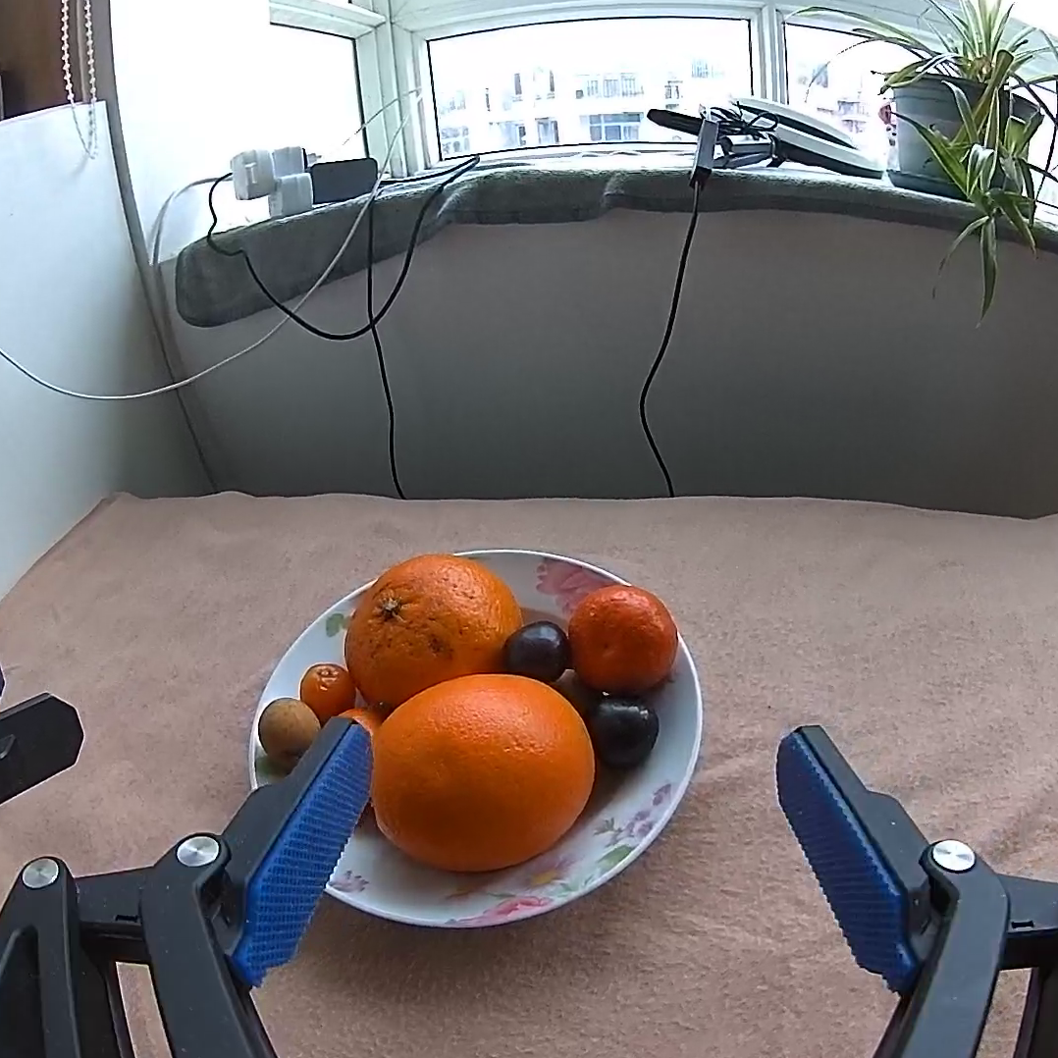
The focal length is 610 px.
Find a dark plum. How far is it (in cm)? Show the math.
Pixel: (537, 649)
Endpoints: (506, 642), (569, 657)
Span in the image = sqrt((569 - 506)^2 + (657 - 642)^2) = 65 px
Real span: about 2.4 cm
Depth = focal length * real span / span in the image = 610 * 2.4 / 65 = 22.5 cm
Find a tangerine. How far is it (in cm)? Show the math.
Pixel: (624, 636)
Endpoints: (614, 584), (631, 695)
Span in the image = sqrt((631 - 614)^2 + (695 - 584)^2) = 112 px
Real span: about 4.1 cm
Depth = focal length * real span / span in the image = 610 * 4.1 / 112 = 22.3 cm
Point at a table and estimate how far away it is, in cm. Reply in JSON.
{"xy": [909, 636], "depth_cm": 26.5}
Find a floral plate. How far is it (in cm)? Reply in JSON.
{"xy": [646, 814], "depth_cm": 18.5}
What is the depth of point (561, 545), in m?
0.342
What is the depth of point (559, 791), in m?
0.174
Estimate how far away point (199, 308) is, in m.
0.460
